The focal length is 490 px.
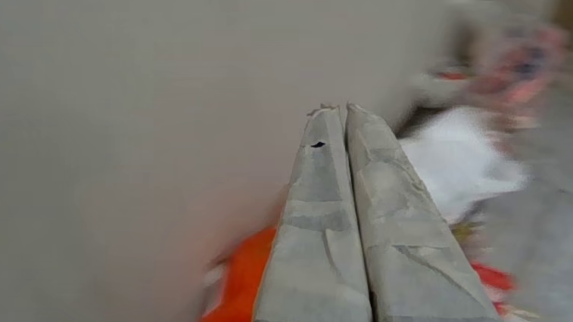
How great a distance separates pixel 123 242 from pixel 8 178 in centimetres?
16.6

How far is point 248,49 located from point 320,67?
185mm

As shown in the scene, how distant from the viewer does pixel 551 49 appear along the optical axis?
3.715 feet

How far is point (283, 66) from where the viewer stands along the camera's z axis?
0.634 metres

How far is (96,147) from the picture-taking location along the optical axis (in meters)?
0.439

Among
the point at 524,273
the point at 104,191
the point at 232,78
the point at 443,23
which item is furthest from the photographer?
the point at 443,23

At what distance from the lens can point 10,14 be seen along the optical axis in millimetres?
329

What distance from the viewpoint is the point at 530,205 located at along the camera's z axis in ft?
3.452

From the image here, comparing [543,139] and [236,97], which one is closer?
[236,97]

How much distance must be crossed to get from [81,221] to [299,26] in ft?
1.138

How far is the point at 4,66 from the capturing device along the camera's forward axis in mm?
341

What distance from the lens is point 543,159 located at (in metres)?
1.142

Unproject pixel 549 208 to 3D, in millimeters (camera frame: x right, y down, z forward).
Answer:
(567, 102, 1043)

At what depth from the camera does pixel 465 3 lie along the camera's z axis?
1.144 meters

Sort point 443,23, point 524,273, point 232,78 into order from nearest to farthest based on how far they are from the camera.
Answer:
point 232,78 < point 524,273 < point 443,23

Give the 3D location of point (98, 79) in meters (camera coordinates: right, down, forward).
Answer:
(-0.154, -0.067, 0.409)

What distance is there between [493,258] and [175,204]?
676 millimetres

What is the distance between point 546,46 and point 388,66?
1.549 feet

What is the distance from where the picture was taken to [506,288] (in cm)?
87.9

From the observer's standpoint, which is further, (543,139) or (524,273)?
(543,139)

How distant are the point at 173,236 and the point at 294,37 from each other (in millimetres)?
288

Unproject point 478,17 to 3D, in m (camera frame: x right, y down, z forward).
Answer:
(0.460, -0.344, 1.158)

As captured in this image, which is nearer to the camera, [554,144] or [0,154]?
[0,154]
